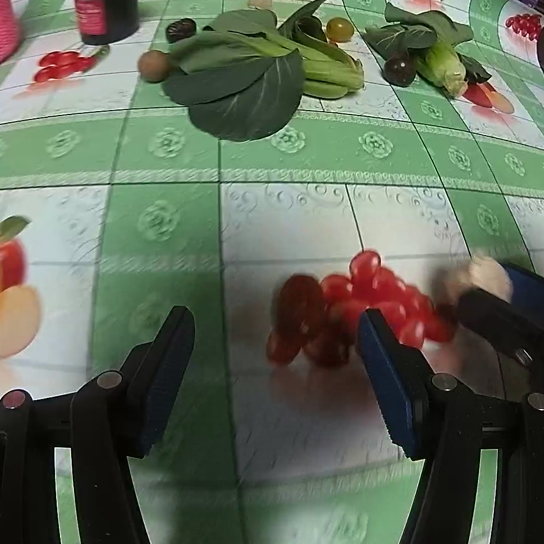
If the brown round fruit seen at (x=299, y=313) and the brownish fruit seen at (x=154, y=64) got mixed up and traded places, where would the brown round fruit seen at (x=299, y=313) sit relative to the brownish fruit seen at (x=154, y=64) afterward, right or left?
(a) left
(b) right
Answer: a
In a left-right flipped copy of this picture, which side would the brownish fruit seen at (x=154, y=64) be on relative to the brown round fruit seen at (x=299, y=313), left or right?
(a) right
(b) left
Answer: a
